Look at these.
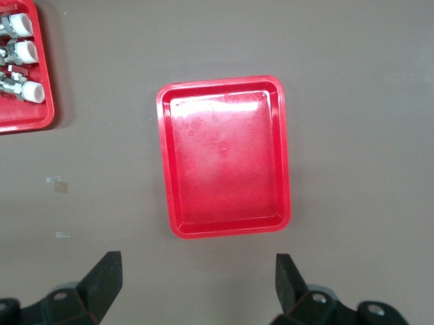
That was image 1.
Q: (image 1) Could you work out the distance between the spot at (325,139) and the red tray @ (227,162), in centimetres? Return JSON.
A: {"answer_cm": 22.2}
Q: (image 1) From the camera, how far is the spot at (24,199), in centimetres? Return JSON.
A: {"answer_cm": 59.2}
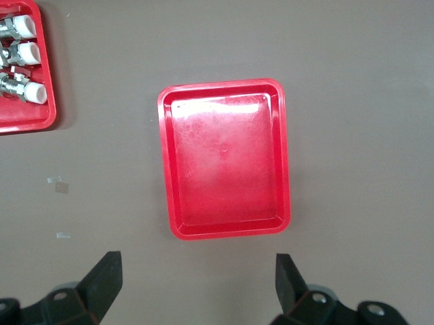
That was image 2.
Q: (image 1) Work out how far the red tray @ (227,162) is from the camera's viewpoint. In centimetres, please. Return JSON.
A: {"answer_cm": 58.0}
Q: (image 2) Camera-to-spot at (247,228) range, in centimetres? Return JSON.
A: {"answer_cm": 57.8}
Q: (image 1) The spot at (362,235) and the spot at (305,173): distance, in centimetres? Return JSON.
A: {"answer_cm": 20.2}
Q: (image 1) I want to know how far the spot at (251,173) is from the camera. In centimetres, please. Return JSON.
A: {"answer_cm": 58.3}
